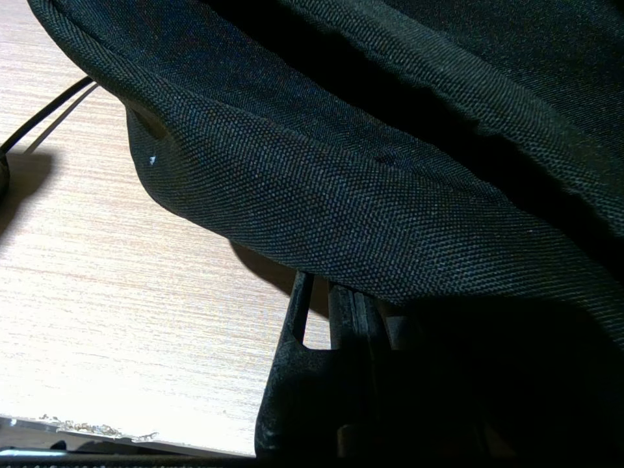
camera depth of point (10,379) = 20 centimetres
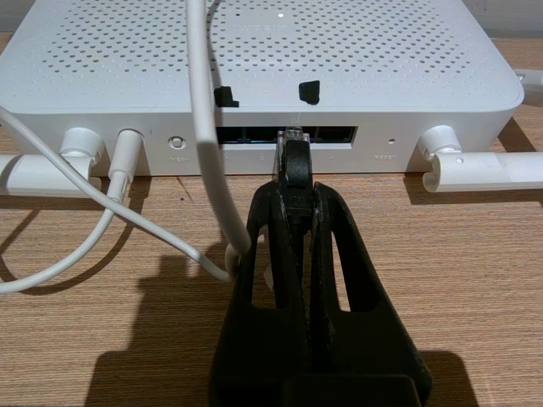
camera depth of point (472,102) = 14 centimetres
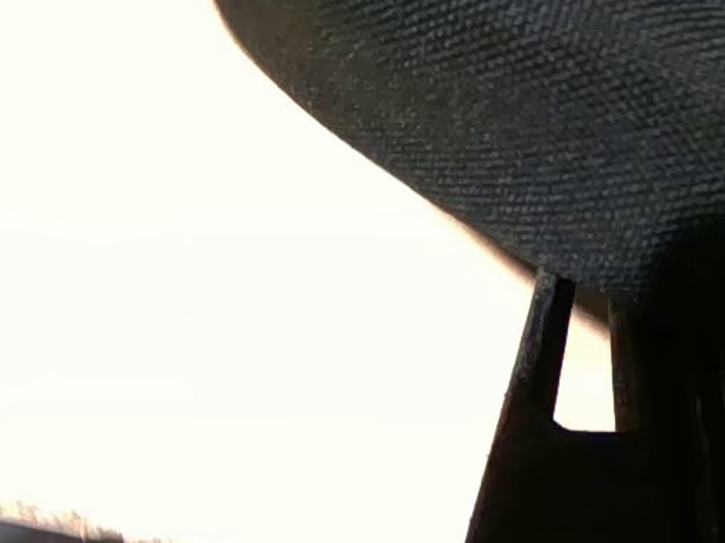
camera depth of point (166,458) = 21 centimetres
